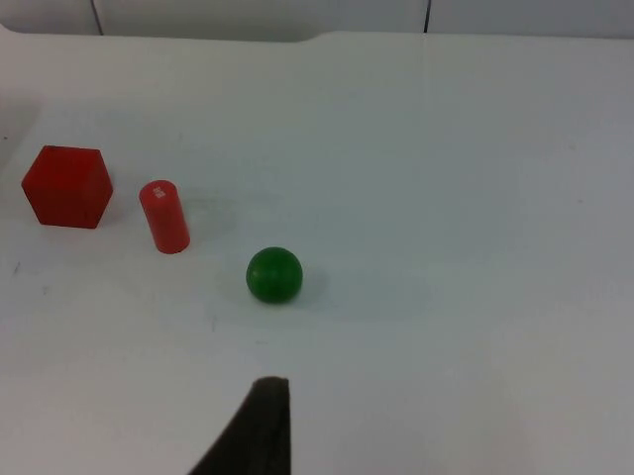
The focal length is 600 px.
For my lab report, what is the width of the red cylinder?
About 2.8 centimetres
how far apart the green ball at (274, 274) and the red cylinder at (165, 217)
About 10.0 centimetres
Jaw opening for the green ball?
About 4.3 centimetres
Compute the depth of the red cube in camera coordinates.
About 48.8 centimetres
